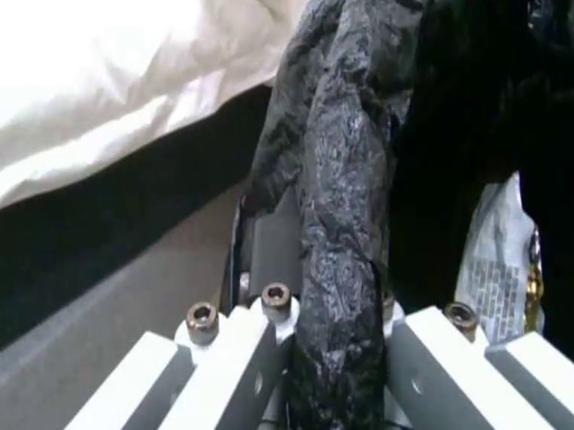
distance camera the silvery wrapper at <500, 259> 0.200 meters.
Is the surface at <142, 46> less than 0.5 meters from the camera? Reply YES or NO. YES.
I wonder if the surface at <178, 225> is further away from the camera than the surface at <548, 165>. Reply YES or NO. YES.
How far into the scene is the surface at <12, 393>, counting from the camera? 0.363 meters.
